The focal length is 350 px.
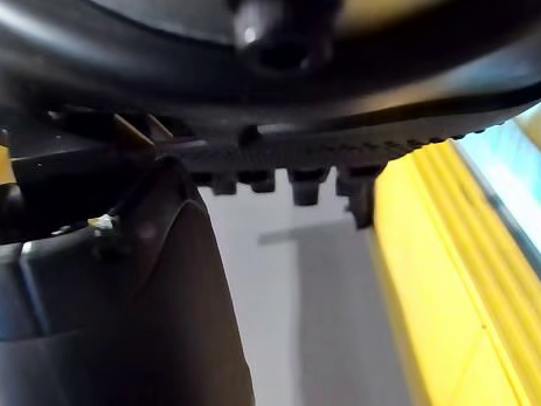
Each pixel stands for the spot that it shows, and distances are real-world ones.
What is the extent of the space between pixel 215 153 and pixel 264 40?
0.033 metres

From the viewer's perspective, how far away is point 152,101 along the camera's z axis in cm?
6.0

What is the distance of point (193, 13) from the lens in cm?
5.3

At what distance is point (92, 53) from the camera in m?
0.054

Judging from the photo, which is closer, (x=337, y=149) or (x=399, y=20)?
(x=399, y=20)

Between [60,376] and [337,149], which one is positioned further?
[337,149]

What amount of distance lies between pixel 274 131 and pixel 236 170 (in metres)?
0.018

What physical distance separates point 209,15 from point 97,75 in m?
0.020

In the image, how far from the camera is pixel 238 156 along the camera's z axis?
3.23 inches

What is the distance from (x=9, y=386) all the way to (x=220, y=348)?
3.8 centimetres

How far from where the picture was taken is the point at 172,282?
61mm

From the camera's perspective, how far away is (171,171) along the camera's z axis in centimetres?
7.2

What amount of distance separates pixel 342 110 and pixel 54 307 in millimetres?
57

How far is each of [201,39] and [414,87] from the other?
3.6 cm

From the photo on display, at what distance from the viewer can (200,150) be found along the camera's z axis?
0.079 m

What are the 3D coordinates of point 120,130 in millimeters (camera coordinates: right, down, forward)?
(-30, -14, 69)

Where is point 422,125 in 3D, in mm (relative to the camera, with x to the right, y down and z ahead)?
(31, -15, 75)

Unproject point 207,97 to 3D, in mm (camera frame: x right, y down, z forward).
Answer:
(-11, -18, 61)

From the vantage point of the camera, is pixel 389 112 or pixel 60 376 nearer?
pixel 60 376

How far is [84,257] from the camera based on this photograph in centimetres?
4.9

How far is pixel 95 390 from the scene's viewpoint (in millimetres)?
52
